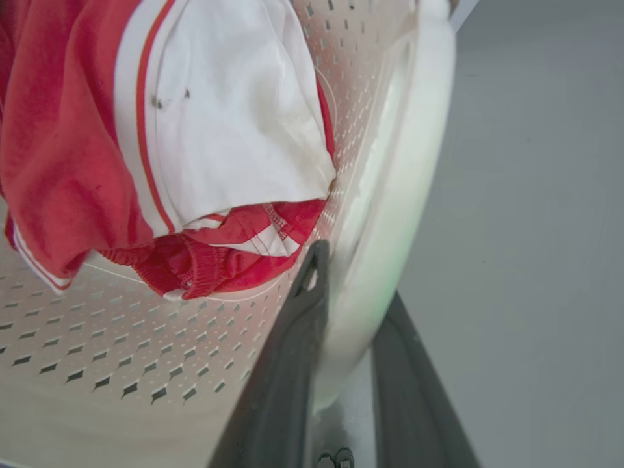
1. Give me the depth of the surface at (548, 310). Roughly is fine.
about 13 in
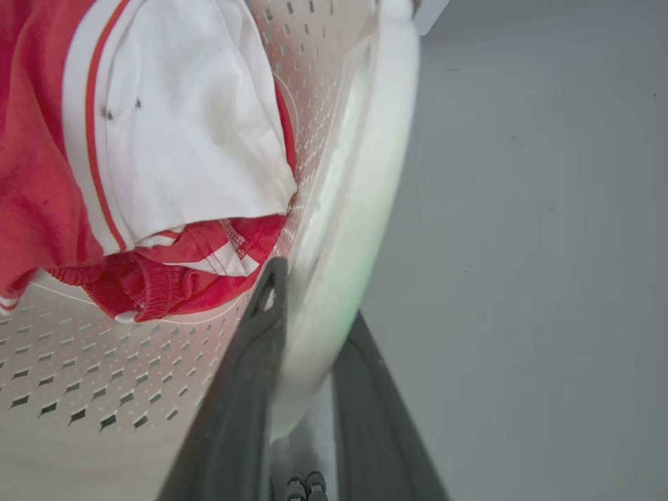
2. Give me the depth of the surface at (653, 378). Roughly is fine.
about 15 in
